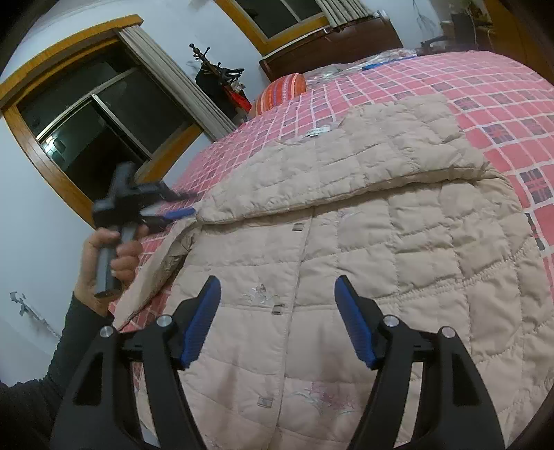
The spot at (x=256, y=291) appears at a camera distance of 25.0 centimeters.
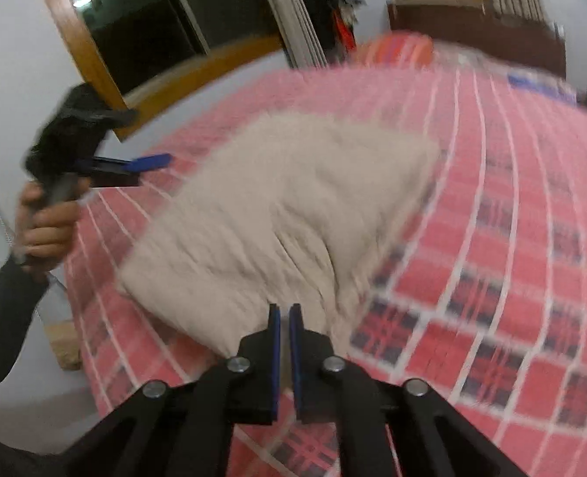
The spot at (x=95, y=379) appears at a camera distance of 21.3 centimeters.
